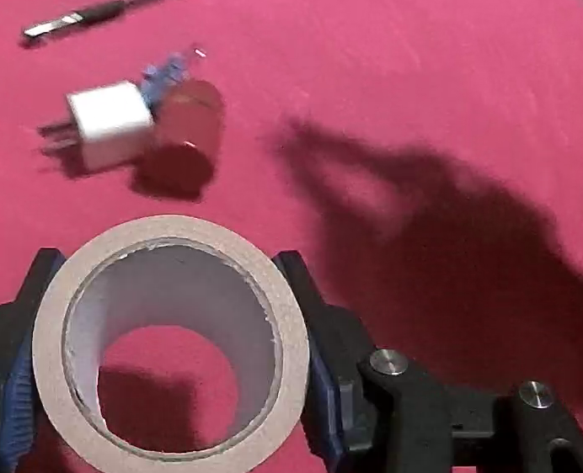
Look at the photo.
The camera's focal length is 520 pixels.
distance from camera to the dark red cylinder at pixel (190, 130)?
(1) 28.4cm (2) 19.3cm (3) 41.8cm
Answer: 2
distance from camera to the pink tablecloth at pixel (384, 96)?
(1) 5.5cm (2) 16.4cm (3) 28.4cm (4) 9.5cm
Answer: 3
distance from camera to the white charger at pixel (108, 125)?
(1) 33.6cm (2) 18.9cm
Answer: 2
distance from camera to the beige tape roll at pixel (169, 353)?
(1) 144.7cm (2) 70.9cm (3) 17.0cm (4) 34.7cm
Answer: 3
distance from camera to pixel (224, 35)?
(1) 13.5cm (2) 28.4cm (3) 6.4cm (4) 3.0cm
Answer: 2
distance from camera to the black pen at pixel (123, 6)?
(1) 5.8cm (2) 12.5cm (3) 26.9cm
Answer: 3
